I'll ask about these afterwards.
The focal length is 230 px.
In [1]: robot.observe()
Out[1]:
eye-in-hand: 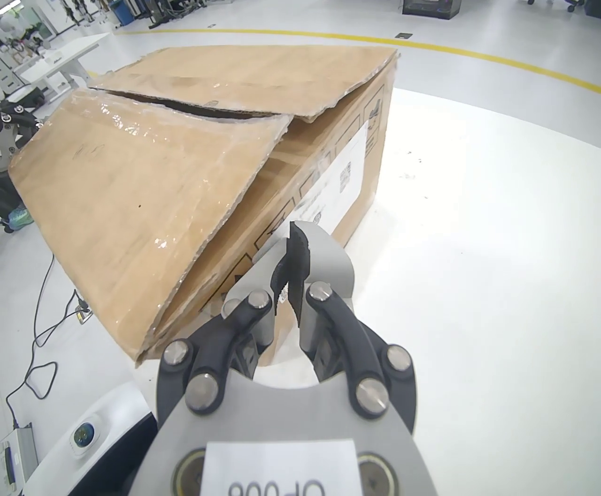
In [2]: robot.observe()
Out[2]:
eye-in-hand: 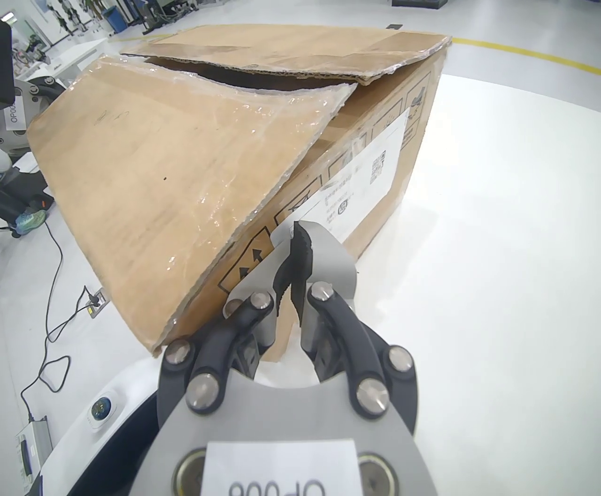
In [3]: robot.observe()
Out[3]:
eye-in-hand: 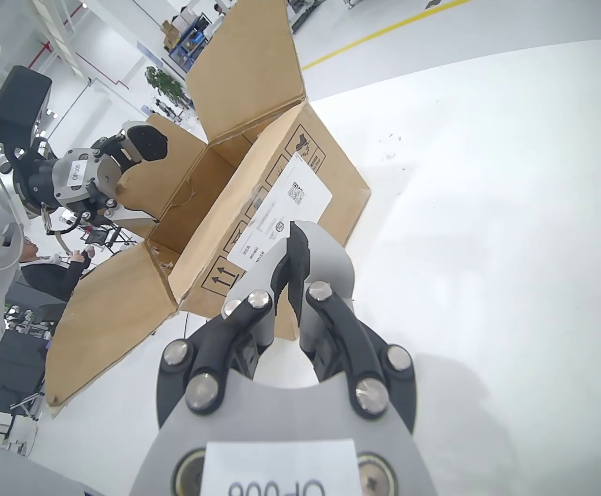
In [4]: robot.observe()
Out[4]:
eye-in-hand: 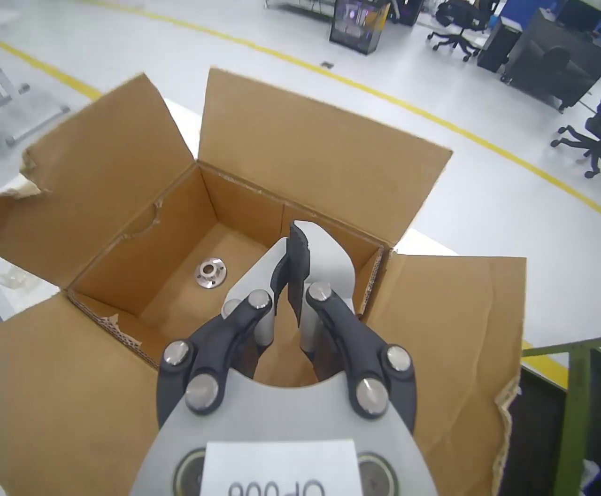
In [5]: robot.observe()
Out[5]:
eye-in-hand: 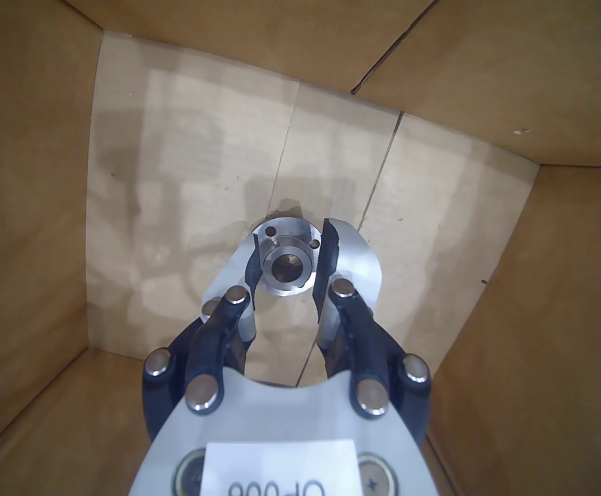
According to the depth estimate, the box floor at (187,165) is 137 mm from the camera.
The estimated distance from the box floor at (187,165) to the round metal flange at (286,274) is 89 mm.
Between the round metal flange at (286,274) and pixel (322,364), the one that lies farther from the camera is pixel (322,364).
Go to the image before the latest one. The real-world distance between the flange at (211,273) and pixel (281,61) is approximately 2441 mm.
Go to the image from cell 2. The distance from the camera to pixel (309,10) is 2344 mm.
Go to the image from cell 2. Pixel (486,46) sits 1333 mm from the camera.
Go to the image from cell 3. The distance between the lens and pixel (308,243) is 100 mm.
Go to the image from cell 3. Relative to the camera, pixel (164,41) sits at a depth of 4325 mm.
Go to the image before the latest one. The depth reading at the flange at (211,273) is 390 mm.
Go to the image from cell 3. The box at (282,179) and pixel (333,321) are 170 mm apart.
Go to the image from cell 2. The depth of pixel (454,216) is 240 mm.
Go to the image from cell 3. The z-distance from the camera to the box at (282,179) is 219 mm.
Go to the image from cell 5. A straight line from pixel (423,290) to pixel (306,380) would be 119 mm long.
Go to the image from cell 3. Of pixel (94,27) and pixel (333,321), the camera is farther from pixel (94,27).
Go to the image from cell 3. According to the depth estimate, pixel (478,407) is 150 mm from the camera.
